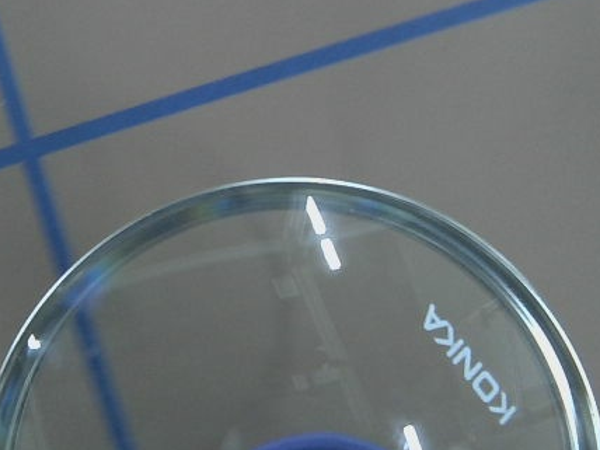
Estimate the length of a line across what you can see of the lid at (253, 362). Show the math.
Actual span ≈ 17.4 cm
Edge pixels: (6, 362), (576, 362)
Apparent span = 576 - 6 = 570 px
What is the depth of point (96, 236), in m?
0.336
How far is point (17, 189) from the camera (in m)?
0.337
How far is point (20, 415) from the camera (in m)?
0.197
